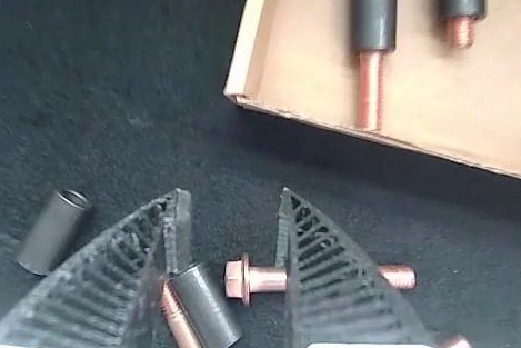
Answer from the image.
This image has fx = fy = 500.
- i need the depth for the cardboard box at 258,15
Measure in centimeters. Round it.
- 17 centimeters
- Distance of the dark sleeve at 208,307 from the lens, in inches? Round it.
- 8 inches
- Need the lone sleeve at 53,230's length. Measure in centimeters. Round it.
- 4 centimeters
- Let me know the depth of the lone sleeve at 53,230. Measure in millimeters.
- 207 millimeters
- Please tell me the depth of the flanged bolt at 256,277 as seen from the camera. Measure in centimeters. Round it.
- 20 centimeters
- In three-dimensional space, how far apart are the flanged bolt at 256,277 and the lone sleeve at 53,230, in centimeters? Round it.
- 8 centimeters
